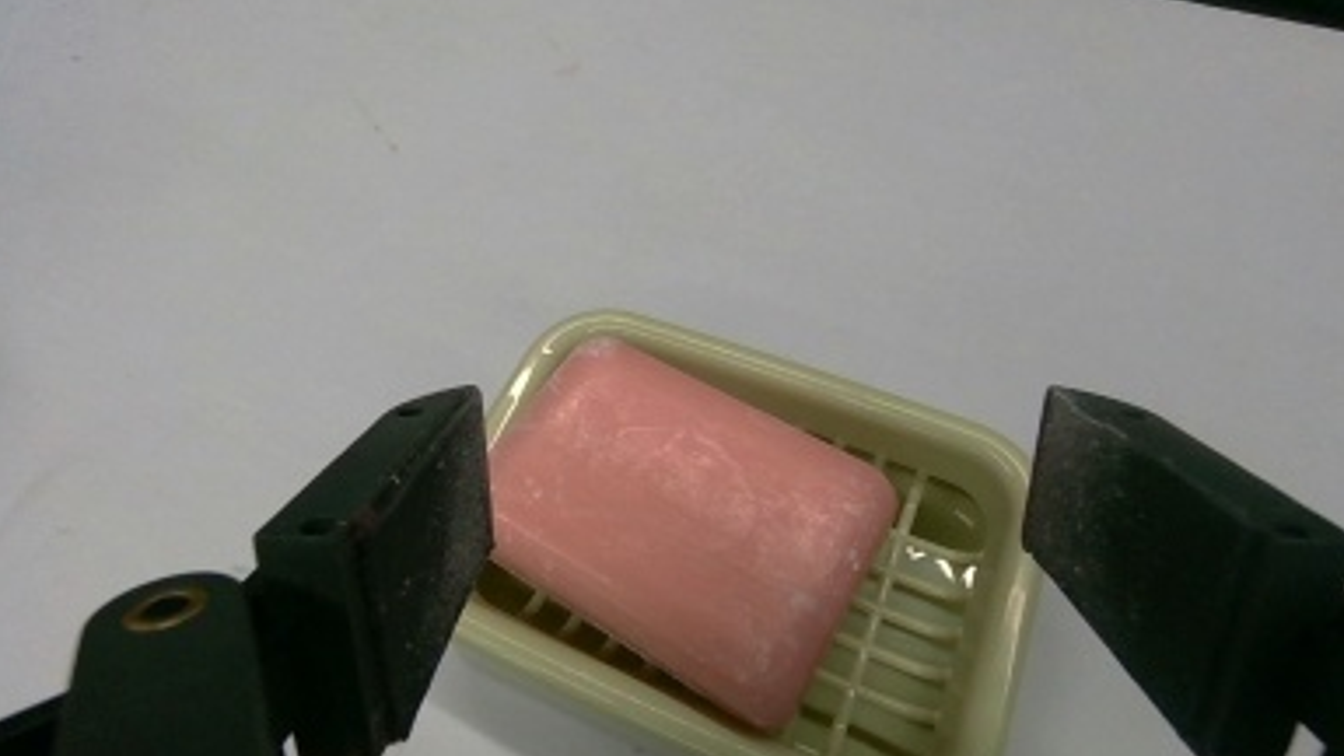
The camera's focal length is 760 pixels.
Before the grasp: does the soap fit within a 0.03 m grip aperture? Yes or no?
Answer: no
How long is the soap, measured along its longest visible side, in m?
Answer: The estimate for the length of the soap is 0.075 m.
